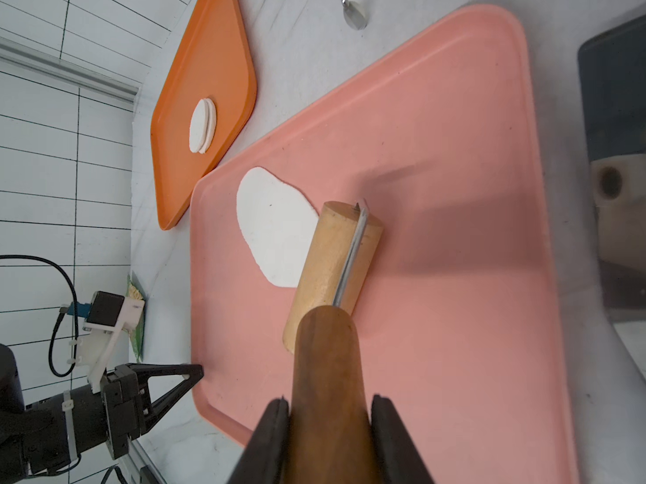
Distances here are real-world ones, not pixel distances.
* **est. distance point (261,38) to point (425,223):** 25.5 cm
* **depth reading for point (149,247):** 55.9 cm
* **camera-to-point (261,38) distance:** 30.3 cm
* **Distance (point (480,366), point (9,87)):** 91.2 cm
* **point (425,223) distance from lens:** 16.8 cm
